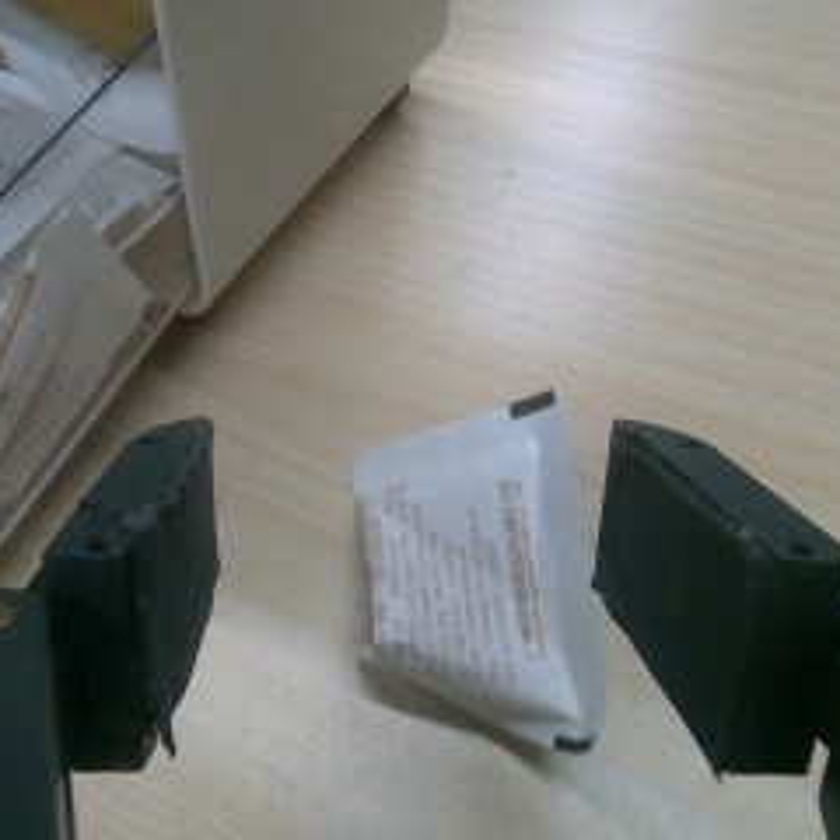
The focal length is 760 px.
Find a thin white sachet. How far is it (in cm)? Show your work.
Pixel: (467, 488)
Opposite edges: (462, 422), (492, 722)
Apparent size = √((492 − 462)² + (722 − 422)²) = 301 px
True size ≈ 6.0 cm
Distance from the camera = focal length × true size / apparent size = 760 × 6.0 / 301 = 15.1 cm
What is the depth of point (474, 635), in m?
0.139
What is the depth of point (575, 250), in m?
0.226
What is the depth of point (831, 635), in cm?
7.0
